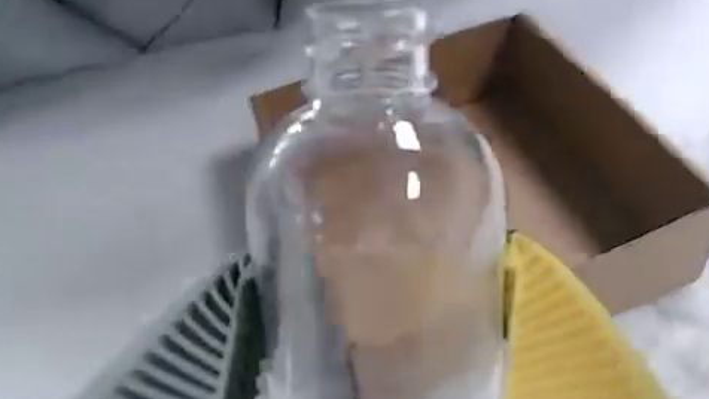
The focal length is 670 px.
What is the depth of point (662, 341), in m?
0.273
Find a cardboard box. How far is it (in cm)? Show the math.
Position in the image: (598, 186)
Opposite edges: (437, 42), (693, 281)
Apparent size = √((693 − 437)² + (281 − 42)²) = 350 px
Actual size ≈ 16.7 cm
Depth = focal length × actual size ÷ apparent size = 670 × 16.7 ÷ 350 = 32.0 cm
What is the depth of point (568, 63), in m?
0.327
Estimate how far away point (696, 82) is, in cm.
39.0
